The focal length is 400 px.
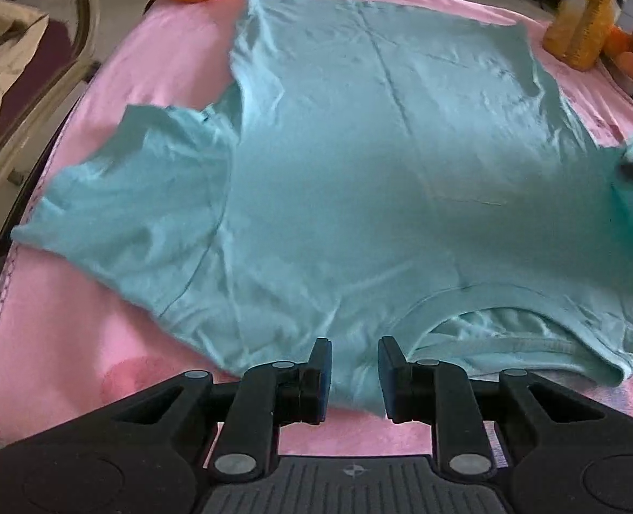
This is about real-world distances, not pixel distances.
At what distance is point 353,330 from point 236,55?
287 mm

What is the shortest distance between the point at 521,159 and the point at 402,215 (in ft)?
0.47

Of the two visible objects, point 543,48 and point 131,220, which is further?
point 543,48

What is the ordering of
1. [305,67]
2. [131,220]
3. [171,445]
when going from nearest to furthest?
[171,445] → [131,220] → [305,67]

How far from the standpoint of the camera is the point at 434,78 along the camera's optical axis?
1.206 feet

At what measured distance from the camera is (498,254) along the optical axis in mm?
249

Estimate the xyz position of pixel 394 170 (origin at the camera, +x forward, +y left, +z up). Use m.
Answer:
(0.285, -0.056, 0.063)

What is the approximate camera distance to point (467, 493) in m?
0.05

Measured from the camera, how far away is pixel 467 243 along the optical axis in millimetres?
253

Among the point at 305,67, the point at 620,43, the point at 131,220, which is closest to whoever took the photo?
the point at 131,220

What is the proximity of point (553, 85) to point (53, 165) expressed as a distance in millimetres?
522

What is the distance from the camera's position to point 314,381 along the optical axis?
100 mm

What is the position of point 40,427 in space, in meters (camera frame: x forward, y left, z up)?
(0.164, 0.151, -0.090)

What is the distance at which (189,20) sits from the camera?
0.42 metres

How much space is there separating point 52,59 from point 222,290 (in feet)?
1.12

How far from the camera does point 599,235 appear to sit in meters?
0.27

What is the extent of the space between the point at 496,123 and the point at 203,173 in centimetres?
26.6

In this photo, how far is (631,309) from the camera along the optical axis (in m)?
0.23

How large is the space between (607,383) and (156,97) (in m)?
0.42

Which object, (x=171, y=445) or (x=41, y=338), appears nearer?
(x=171, y=445)

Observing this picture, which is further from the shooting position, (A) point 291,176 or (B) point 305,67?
(B) point 305,67

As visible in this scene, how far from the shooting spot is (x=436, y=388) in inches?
3.37

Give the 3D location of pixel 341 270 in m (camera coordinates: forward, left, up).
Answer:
(0.234, -0.014, -0.008)
